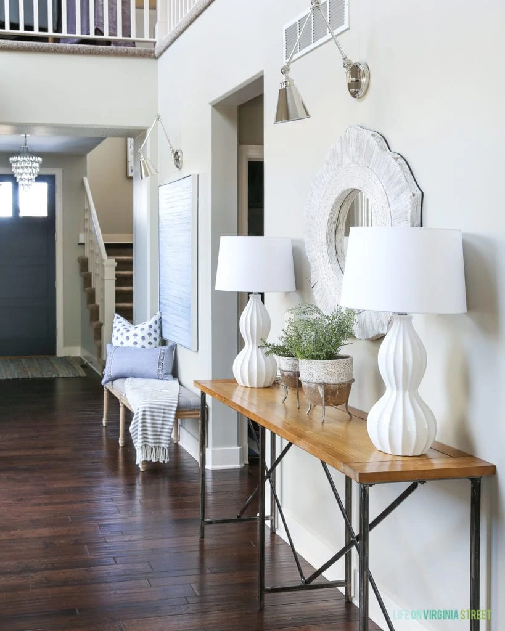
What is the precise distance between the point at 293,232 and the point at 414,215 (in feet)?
4.01

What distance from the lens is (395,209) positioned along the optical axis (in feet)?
8.89

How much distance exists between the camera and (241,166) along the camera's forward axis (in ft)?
17.3

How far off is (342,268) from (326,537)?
3.86 feet

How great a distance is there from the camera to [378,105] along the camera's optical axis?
2.90 metres

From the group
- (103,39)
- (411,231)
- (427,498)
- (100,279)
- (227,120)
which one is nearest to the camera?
(411,231)

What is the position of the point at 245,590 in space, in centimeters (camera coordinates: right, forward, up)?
(-3, 326, -114)

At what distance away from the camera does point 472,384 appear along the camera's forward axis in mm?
2381

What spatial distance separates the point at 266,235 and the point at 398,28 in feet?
5.08

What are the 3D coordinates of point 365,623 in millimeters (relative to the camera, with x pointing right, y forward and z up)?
(301, 2094, -819)

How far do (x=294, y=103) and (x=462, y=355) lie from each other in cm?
121

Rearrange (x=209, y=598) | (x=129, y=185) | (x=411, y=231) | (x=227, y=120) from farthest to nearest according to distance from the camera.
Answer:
(x=129, y=185)
(x=227, y=120)
(x=209, y=598)
(x=411, y=231)

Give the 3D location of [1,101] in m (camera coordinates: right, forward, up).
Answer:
(-1.97, 6.20, 1.68)

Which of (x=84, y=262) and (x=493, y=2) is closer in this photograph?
(x=493, y=2)

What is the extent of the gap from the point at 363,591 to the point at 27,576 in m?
1.83

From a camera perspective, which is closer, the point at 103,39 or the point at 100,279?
the point at 103,39

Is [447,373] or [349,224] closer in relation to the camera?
[447,373]

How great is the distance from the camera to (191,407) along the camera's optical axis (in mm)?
5262

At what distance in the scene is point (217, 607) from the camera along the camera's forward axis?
10.1ft

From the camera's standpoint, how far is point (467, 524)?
95.0 inches

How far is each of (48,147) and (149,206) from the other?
144 inches

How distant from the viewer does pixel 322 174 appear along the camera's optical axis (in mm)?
3316

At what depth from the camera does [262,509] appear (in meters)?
3.21
